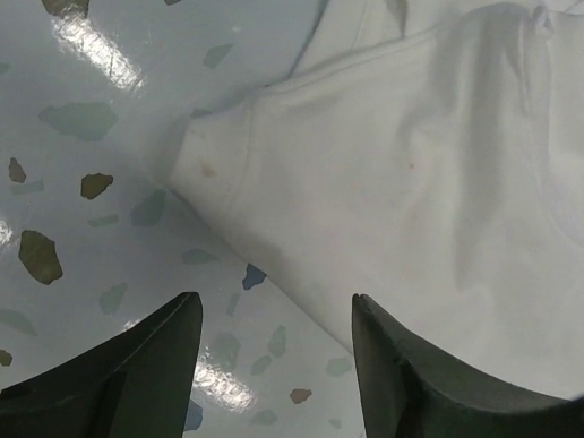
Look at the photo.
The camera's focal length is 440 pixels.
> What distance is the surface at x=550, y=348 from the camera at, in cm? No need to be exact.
Looks like 27 centimeters.
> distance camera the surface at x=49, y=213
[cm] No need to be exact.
The surface at x=49, y=213 sits about 16 centimeters away.
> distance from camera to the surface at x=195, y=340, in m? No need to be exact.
0.14 meters, roughly.
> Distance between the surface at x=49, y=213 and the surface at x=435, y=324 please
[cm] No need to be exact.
About 19 centimeters.
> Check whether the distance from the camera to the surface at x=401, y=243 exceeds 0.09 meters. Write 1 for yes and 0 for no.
1
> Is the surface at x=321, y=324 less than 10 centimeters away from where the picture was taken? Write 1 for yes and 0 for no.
0
